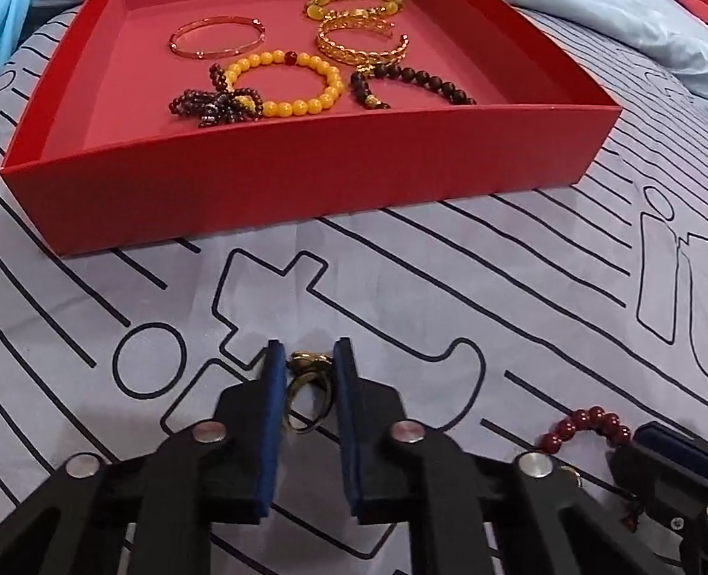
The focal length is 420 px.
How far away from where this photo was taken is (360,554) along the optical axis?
0.103m

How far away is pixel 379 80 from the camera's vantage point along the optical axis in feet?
0.683

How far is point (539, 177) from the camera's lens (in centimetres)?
17.2

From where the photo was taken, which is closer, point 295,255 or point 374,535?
point 374,535

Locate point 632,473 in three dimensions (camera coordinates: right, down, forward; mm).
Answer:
(101, 69, 115)

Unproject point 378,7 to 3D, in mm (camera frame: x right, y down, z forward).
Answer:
(22, -195, 249)

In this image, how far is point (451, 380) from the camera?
0.133 m

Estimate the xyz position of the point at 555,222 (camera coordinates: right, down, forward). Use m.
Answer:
(0.092, -0.027, 0.173)

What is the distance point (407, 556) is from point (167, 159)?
0.443 ft

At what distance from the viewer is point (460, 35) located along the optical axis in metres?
0.240

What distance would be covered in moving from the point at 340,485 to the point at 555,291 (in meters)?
0.108

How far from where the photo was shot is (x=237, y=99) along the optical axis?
0.170 meters

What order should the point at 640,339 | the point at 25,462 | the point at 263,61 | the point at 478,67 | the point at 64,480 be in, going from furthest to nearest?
the point at 478,67 > the point at 263,61 > the point at 640,339 > the point at 25,462 > the point at 64,480

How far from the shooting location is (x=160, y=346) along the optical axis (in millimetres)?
124

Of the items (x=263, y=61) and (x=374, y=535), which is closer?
(x=374, y=535)

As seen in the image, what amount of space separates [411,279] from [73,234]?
122mm

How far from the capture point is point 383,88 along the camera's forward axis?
0.674 ft

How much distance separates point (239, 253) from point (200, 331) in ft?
0.106

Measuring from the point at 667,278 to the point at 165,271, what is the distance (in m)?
0.227

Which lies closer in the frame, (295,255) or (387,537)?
(387,537)

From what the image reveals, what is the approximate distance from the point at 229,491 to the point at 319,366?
62 mm

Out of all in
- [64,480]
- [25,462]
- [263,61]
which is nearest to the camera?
[64,480]

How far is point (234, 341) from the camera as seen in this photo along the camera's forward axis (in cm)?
12.9
